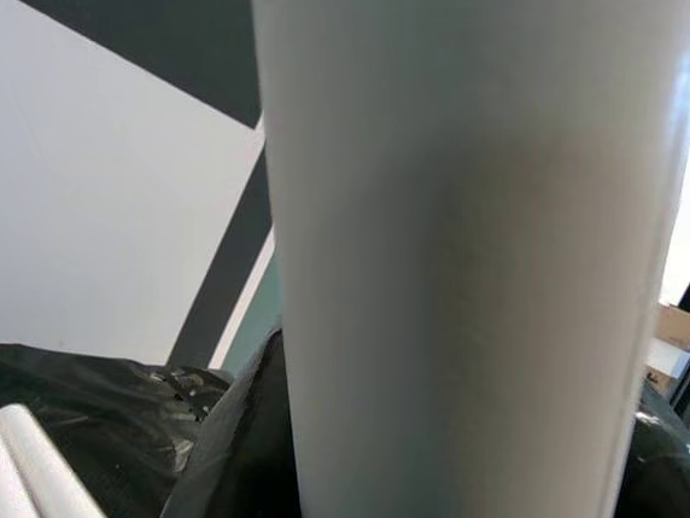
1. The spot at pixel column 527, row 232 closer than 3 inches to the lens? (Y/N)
Y
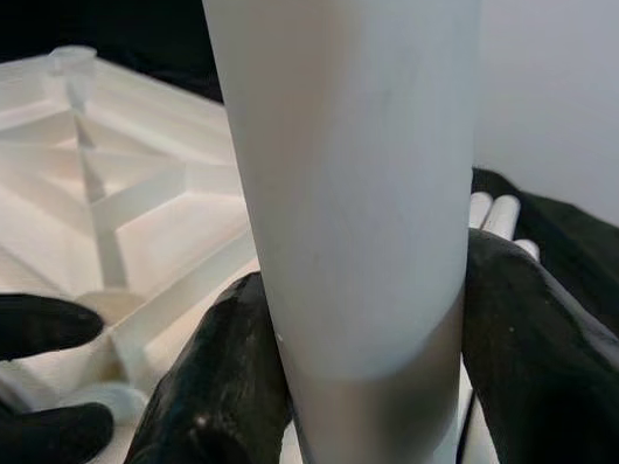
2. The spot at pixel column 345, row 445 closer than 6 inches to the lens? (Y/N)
Y
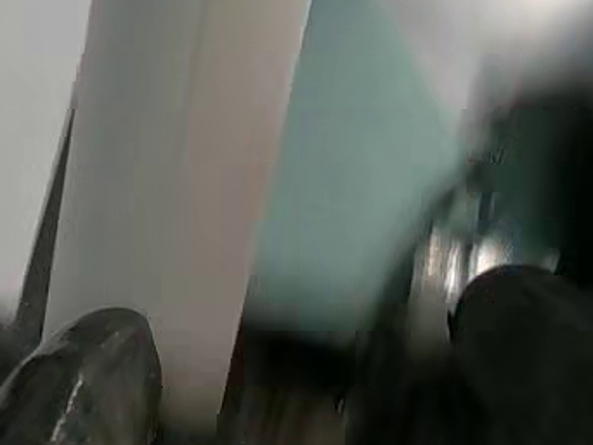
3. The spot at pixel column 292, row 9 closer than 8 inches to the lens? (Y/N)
Y
